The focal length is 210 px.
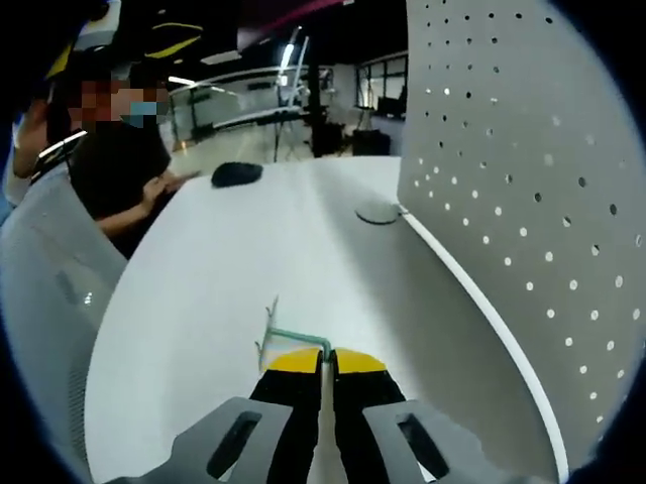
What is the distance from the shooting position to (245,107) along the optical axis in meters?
3.997

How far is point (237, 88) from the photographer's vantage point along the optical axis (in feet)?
12.155

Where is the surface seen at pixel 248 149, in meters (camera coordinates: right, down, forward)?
(-1.444, -1.847, 3.457)

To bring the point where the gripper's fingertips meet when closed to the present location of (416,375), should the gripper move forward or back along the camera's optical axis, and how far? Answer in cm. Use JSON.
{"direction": "back", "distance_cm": 2.2}

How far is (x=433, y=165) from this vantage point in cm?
17.5

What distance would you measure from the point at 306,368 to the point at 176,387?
0.099 metres

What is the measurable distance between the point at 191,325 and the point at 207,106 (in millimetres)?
5703

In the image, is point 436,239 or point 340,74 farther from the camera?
point 340,74

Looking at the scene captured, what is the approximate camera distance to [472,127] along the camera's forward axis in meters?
0.114

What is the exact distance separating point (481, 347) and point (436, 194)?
0.465ft

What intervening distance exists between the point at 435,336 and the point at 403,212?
0.167 meters

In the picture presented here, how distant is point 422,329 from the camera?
132mm

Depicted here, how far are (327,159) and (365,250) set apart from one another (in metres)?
0.314

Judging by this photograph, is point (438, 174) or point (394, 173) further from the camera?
point (394, 173)

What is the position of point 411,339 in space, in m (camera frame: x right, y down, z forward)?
(0.056, 0.060, 0.126)

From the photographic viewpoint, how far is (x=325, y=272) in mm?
177

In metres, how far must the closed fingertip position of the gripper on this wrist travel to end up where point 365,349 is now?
0.016

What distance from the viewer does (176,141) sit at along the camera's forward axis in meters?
3.739

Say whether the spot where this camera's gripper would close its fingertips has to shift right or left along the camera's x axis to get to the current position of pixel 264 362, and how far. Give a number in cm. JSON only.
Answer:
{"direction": "left", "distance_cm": 5.0}

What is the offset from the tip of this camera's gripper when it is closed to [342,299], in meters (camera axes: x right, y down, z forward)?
(0.000, -0.018, 0.027)

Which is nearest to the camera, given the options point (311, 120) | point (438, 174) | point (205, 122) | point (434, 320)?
point (434, 320)

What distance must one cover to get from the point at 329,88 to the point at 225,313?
4.925 m

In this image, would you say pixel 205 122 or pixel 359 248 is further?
pixel 205 122

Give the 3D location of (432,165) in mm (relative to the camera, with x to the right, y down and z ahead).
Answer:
(101, -80, 176)

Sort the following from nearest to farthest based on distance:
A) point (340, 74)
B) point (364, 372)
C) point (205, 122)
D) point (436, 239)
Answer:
point (364, 372), point (436, 239), point (340, 74), point (205, 122)

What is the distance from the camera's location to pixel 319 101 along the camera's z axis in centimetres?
62.9

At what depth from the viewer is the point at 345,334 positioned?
0.132m
